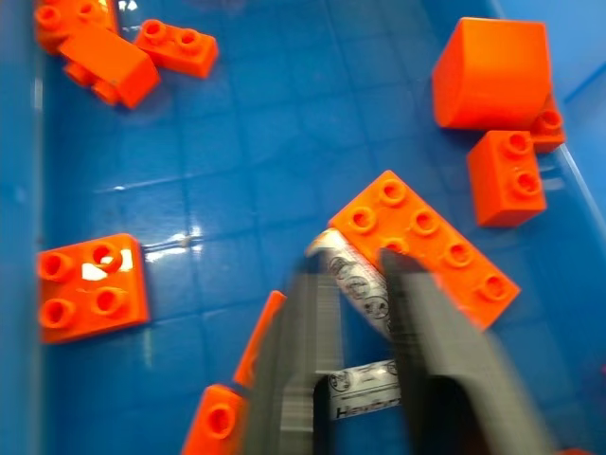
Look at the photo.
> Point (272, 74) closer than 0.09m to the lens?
no
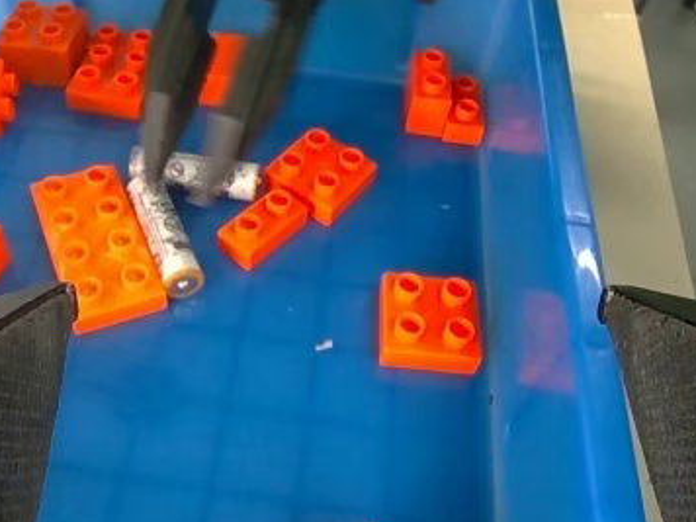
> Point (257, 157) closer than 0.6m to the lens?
yes
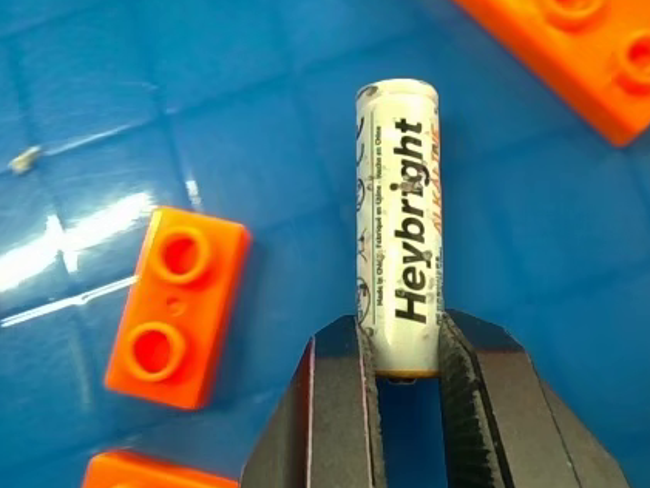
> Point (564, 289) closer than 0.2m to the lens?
yes
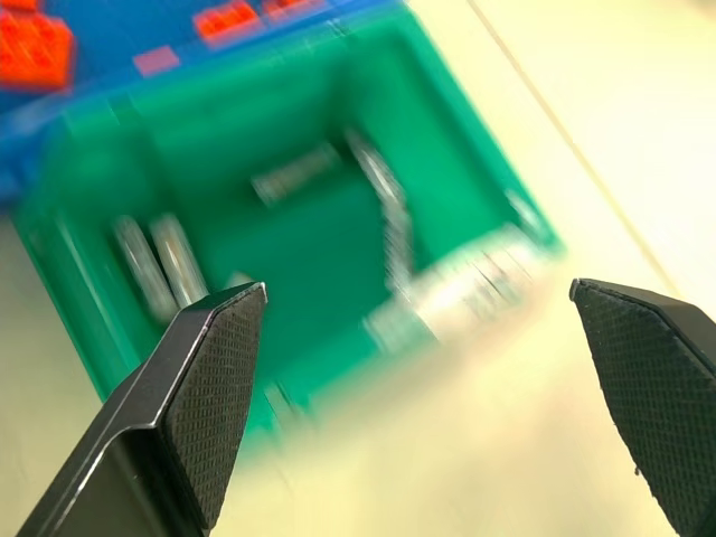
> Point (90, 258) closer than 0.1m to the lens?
no
